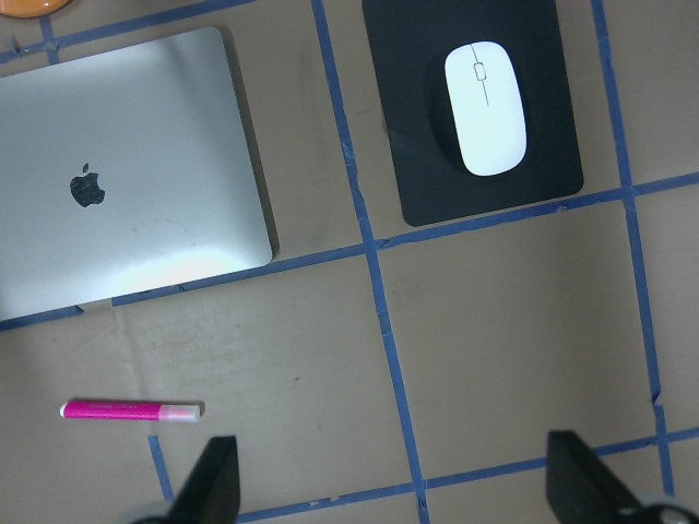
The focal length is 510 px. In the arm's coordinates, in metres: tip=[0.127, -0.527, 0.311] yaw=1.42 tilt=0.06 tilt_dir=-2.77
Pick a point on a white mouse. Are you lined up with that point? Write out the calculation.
White mouse: at (482, 82)
Spot straight below the gripper: (376, 303)
Offset right in the picture ≈ 0.092 m
Offset up in the picture ≈ 0.190 m
Picture right, in the arm's axes = (cos(yaw), sin(yaw)) = (cos(1.42), sin(1.42)) = (0.150, 0.989)
Picture up, in the arm's axes = (-sin(yaw), cos(yaw)) = (-0.989, 0.150)
Move = offset right × picture right + offset up × picture up = 0.092 × (0.150, 0.989) + 0.190 × (-0.989, 0.150) = (-0.174, 0.119) m
Goal = tip + move = (0.127, -0.527) + (-0.174, 0.119) = (-0.047, -0.408) m
Length of the move = √((-0.174)² + 0.119²) = 0.211 m
Lined up (within 0.02 m)? 0.211 ≥ 0.02, so no
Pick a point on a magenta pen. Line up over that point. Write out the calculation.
Magenta pen: at (76, 408)
Spot straight below the gripper: (376, 303)
Offset right in the picture ≈ -0.292 m
Offset up in the picture ≈ -0.096 m
Picture right, in the arm's axes = (cos(yaw), sin(yaw)) = (cos(1.42), sin(1.42)) = (0.150, 0.989)
Picture up, in the arm's axes = (-sin(yaw), cos(yaw)) = (-0.989, 0.150)
Move = offset right × picture right + offset up × picture up = -0.292 × (0.150, 0.989) + (-0.096) × (-0.989, 0.150) = (0.051, -0.303) m
Goal = tip + move = (0.127, -0.527) + (0.051, -0.303) = (0.178, -0.830) m
Length of the move = √(0.051² + (-0.303)²) = 0.307 m
Lined up already (within 0.02 m)? 0.307 ≥ 0.02, so no
